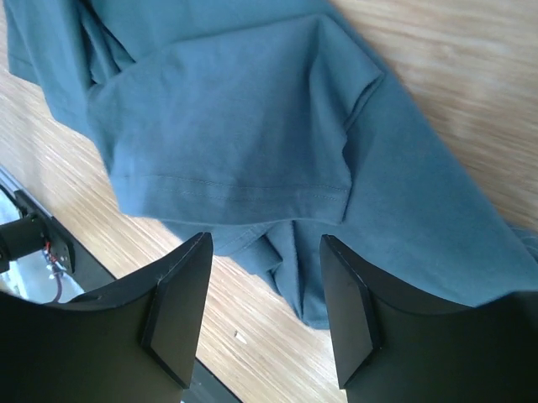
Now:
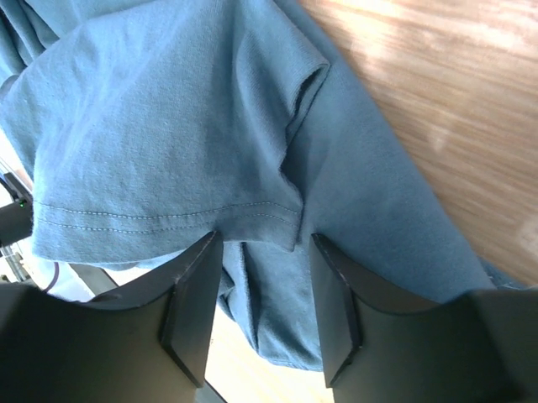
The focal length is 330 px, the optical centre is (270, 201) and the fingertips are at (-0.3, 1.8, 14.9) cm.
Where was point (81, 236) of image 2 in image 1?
[185, 199]
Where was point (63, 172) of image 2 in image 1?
[171, 150]
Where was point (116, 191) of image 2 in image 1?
[217, 164]
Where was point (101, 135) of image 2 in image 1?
[207, 121]
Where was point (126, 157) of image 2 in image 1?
[228, 138]
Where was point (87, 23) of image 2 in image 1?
[175, 45]
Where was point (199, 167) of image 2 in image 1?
[279, 149]
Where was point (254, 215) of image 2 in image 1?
[309, 196]
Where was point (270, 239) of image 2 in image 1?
[320, 216]
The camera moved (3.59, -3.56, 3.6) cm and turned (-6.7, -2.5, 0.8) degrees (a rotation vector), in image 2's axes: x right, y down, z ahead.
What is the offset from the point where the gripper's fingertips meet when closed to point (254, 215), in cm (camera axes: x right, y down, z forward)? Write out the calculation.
In image 1: (309, 196)
Lens distortion: small
Without the rotation = (309, 196) rotated by (6.7, 2.5, -0.8) degrees = (324, 156)
Disparity in x = 324 - 254 = 70 px
Pixels from centre = 324 - 270 = 54 px
Depth = (focal length * move right - pixels from centre * move ahead) / disparity = (330 * 3.59 - 54 * 3.6) / 70 = (1184.7 - 194.4) / 70 = 990.3 / 70 = 14.1 cm
Right of the camera = (x - centre x) * depth / focal length = (254 - 270) * 14.1 / 330 = -0.7 cm
Down from the camera = (y - centre y) * depth / focal length = (215 - 201) * 14.1 / 330 = 0.6 cm
From the fingertips = (right, down, depth) - fingertips = (-0.7, 0.6, 14.1) - (-0.3, 1.8, 14.9) = (-0.4, -1.2, -0.8) cm
Would closing now pinch that exact spot? maybe
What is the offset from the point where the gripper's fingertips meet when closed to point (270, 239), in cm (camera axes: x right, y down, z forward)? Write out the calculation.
In image 1: (320, 216)
Lens distortion: small
Without the rotation = (320, 216) rotated by (6.7, 2.5, -0.8) degrees = (335, 177)
Disparity in x = 335 - 270 = 65 px
Pixels from centre = 335 - 270 = 65 px
Depth = (focal length * move right - pixels from centre * move ahead) / disparity = (330 * 3.59 - 65 * 3.6) / 65 = (1184.7 - 234) / 65 = 950.7 / 65 = 14.6 cm
Right of the camera = (x - centre x) * depth / focal length = (270 - 270) * 14.6 / 330 = 0.0 cm
Down from the camera = (y - centre y) * depth / focal length = (239 - 201) * 14.6 / 330 = 1.7 cm
From the fingertips = (right, down, depth) - fingertips = (0.0, 1.7, 14.6) - (-0.3, 1.8, 14.9) = (0.3, -0.1, -0.3) cm
Would closing now pinch that exact spot? yes
